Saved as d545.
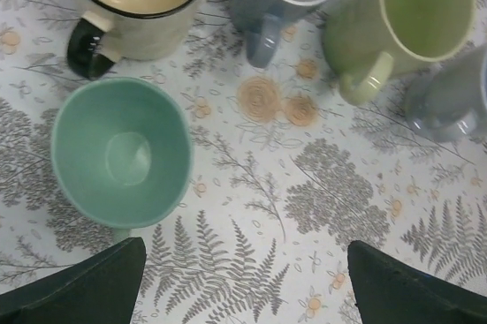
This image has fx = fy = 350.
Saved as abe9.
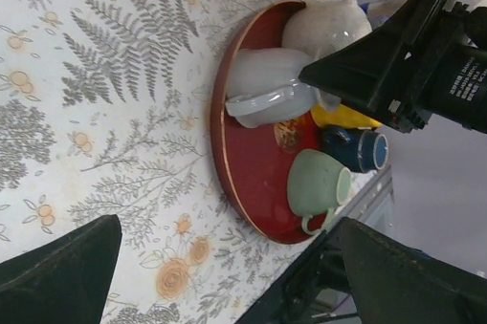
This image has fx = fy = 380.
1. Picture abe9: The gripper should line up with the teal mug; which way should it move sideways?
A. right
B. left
A
